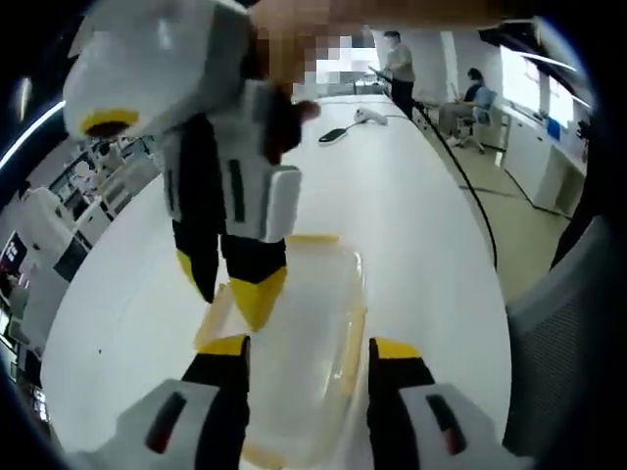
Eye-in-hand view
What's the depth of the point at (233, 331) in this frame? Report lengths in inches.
8.1 in
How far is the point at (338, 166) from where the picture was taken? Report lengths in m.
0.414 m
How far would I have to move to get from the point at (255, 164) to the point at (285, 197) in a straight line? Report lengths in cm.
1.7 cm
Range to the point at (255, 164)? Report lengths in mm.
71 mm
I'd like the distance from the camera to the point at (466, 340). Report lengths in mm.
147 mm
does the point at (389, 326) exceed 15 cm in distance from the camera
Yes
